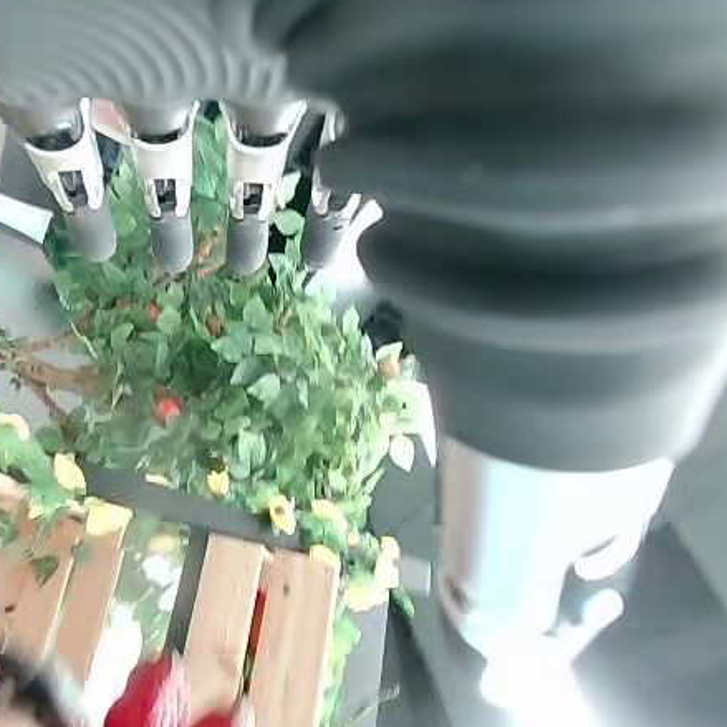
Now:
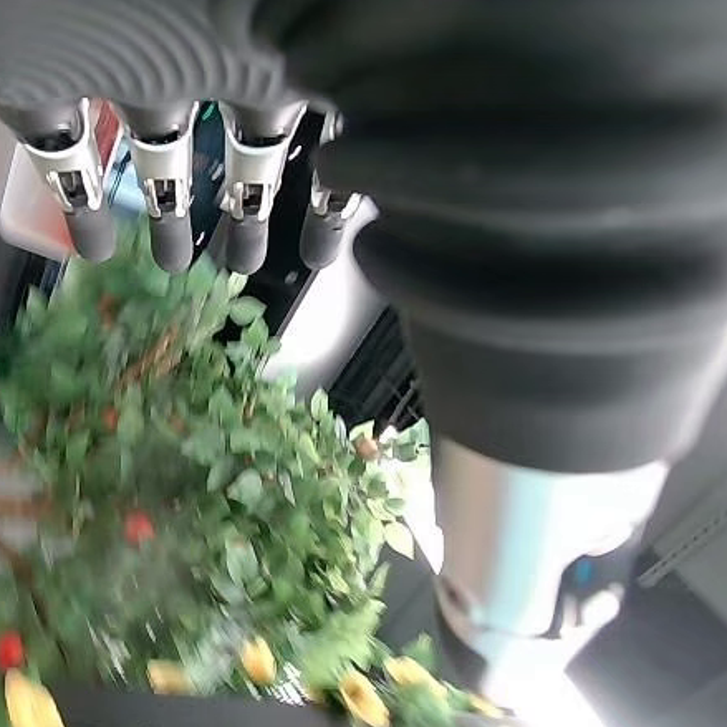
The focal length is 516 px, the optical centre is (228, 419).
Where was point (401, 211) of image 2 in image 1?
on the gripper
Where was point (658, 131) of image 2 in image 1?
on the gripper
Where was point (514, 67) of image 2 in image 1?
on the gripper
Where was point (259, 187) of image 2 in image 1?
on the gripper
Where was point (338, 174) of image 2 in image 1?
on the gripper
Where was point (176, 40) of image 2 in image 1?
on the gripper
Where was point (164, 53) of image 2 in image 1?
on the gripper
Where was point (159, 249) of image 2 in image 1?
on the gripper
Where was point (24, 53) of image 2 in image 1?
on the gripper
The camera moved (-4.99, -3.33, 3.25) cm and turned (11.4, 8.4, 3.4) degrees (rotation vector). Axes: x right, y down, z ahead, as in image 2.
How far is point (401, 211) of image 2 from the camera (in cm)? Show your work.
Match in image 1: it moves with the camera, so can't triangulate
Depth by eye ≈ 5.9 cm
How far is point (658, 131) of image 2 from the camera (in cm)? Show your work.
Match in image 1: it moves with the camera, so can't triangulate
Depth by eye ≈ 4.2 cm
